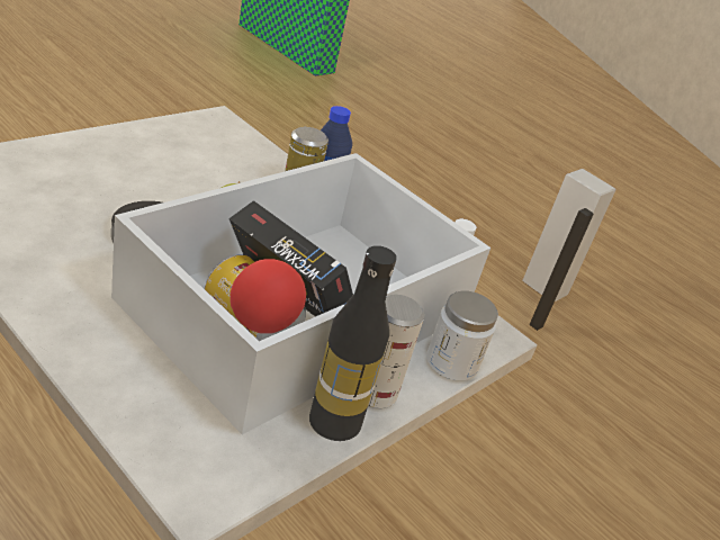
**Question:** For this image, determine the depth of point [633, 303].
1. 2820 mm 2. 1338 mm 3. 635 mm 4. 5943 mm
**Answer:** 1. 2820 mm

**Question:** I need to know: is the jar @ [462, 335] over 500 mm from the camera?
1. No 2. Yes
**Answer:** 2. Yes

**Question:** Which of these two is further from the camera: the bottle @ [354, 352], point [521, 486]?
1. point [521, 486] 2. the bottle @ [354, 352]
**Answer:** 1. point [521, 486]

**Question:** In this picture, how far from the camera is the box @ [296, 253]?
1. 910 mm 2. 1473 mm
**Answer:** 1. 910 mm

